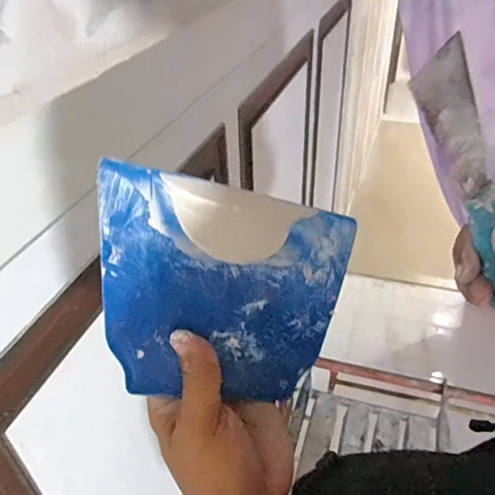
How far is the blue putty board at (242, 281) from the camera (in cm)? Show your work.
Edge pixels: (100, 254), (352, 254)
Physical span ≈ 15.5 cm
Span in the image = 352 - 100 = 252 px
Focal length ≈ 480 px
Distance from the camera = focal length * physical span / span in the image = 480 * 15.5 / 252 = 29.5 cm
